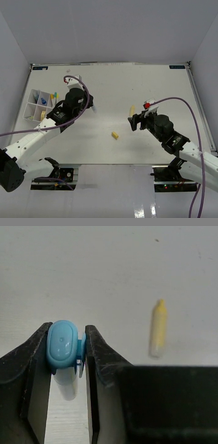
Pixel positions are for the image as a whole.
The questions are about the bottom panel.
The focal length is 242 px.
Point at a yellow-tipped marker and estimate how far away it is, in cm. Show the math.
Position in the image: (157, 328)
Endpoints: (156, 357), (161, 299)
Apparent size = √((161 - 156)² + (357 - 299)²) = 58 px
Actual size ≈ 10.5 cm
Depth = focal length · actual size / apparent size = 242 · 10.5 / 58 = 43.8 cm
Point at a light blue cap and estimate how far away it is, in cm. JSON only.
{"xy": [61, 345], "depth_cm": 11.9}
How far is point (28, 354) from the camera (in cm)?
9.4
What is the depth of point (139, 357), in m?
0.404
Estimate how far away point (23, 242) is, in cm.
36.9
